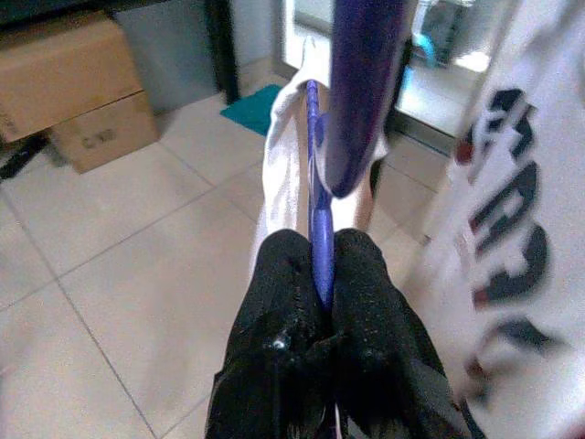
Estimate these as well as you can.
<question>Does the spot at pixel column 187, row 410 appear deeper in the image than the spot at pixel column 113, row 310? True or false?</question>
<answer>False.</answer>
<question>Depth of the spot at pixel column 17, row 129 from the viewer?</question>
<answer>102.5 cm.</answer>
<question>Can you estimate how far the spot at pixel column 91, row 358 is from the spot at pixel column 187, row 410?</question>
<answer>26.5 cm.</answer>
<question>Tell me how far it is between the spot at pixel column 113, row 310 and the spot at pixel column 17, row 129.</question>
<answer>58.8 cm.</answer>
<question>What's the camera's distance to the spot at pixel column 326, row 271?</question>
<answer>7.3 cm.</answer>
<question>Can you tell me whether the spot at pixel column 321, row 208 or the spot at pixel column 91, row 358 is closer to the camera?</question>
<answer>The spot at pixel column 321, row 208.</answer>
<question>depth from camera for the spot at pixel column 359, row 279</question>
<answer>7.2 cm.</answer>
